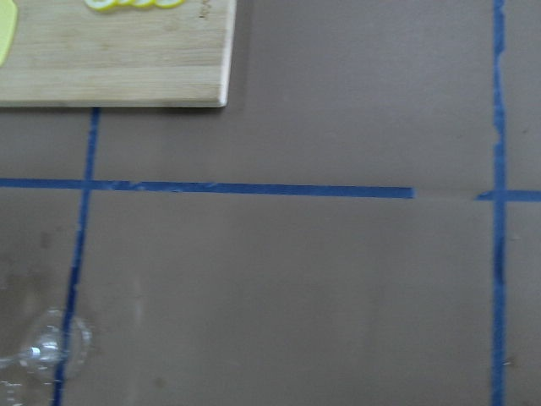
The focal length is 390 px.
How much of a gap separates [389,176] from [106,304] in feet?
0.98

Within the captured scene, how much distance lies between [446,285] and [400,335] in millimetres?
59

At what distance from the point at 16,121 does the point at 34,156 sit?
48 millimetres

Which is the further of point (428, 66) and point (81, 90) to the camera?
point (81, 90)

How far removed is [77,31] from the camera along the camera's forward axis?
414 millimetres

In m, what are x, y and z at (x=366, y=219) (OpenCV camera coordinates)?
(0.087, 0.016, 0.357)

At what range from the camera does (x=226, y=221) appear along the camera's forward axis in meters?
0.38

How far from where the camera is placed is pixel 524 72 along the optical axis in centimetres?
35.3

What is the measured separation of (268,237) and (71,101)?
24.9 centimetres

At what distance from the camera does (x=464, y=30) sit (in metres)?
0.37

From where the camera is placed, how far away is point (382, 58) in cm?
37.6

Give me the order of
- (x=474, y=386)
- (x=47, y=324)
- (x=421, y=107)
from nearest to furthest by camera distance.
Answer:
(x=474, y=386)
(x=421, y=107)
(x=47, y=324)

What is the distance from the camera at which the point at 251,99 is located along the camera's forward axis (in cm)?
39.1

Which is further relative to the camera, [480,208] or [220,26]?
[220,26]

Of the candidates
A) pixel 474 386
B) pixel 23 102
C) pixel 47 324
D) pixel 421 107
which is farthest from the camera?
pixel 23 102

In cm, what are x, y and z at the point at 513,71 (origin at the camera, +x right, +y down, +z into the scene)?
(22.0, -11.9, 35.5)

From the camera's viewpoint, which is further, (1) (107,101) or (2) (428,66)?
(1) (107,101)

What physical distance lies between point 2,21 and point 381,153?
43.1cm

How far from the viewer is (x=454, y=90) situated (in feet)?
1.19

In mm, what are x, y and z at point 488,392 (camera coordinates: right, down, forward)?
(180, 158, 323)

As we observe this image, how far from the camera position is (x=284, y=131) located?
38.1 cm

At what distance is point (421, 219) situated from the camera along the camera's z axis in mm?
350
